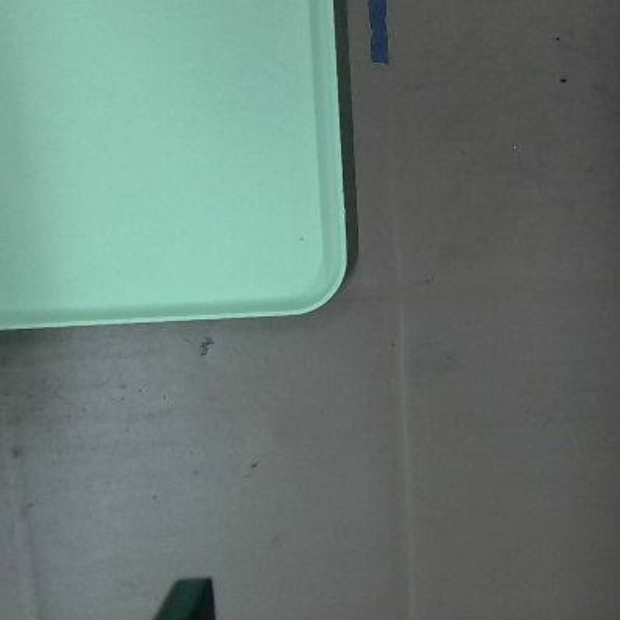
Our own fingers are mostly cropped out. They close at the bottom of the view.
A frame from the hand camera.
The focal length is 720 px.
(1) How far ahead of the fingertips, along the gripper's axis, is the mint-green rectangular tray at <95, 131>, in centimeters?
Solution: Approximately 27.6 cm.
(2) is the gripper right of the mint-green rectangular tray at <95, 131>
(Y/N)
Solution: Y
